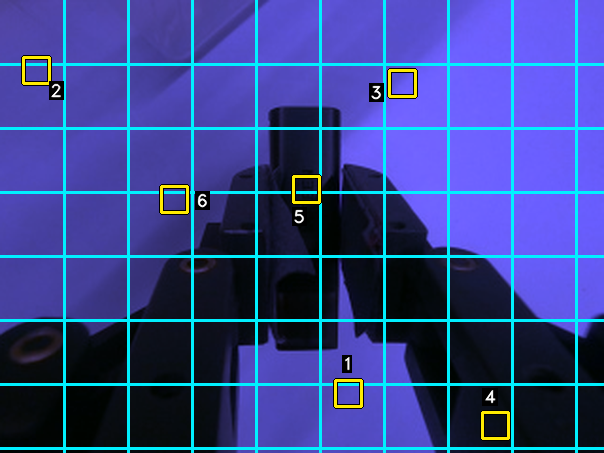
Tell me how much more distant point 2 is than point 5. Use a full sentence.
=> The distance from the camera to point 2 minus the distance to point 5 comes out to 2.2 in.
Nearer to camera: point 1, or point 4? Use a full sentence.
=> Between point 1 and point 4, the one more in the foreground is point 4.
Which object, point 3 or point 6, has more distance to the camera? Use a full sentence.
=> Between point 6 and point 3, the one that lies farther from the camera is point 3.
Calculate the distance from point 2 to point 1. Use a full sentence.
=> The estimated distance from point 1 to point 2 is 7.0 in.
